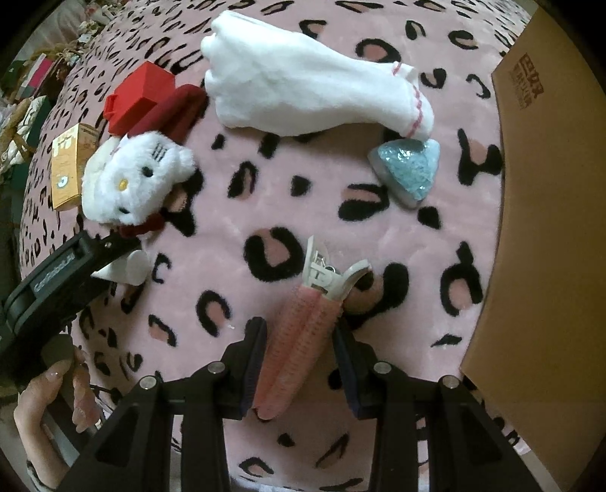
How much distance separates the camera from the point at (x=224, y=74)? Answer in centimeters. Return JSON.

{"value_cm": 8.6}

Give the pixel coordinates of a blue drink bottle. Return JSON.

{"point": null}

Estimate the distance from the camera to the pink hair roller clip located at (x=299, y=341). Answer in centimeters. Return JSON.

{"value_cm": 10.8}

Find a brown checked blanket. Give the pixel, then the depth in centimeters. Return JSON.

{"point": null, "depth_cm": null}

